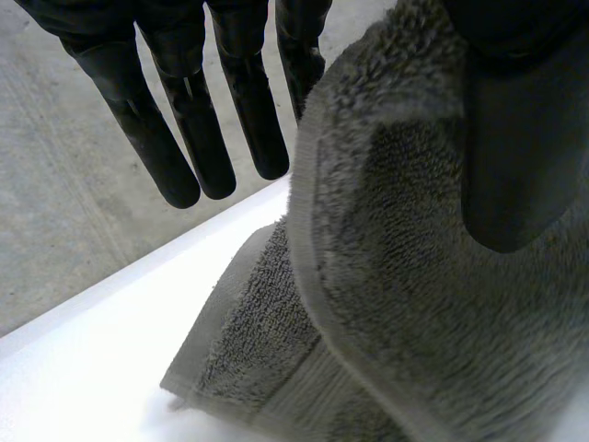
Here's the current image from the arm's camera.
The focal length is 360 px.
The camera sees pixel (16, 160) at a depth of 545 millimetres.
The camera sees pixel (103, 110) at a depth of 623 millimetres.
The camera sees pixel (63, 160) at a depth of 583 millimetres.
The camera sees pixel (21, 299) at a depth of 543 millimetres.
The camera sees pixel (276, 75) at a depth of 849 millimetres.
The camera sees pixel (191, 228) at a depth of 710 millimetres.
